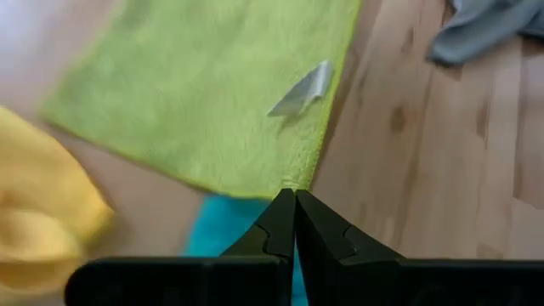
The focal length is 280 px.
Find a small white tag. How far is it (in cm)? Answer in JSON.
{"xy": [302, 89], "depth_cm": 27.1}
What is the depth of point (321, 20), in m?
0.31
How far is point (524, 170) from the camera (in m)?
0.33
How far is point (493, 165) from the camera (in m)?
0.32
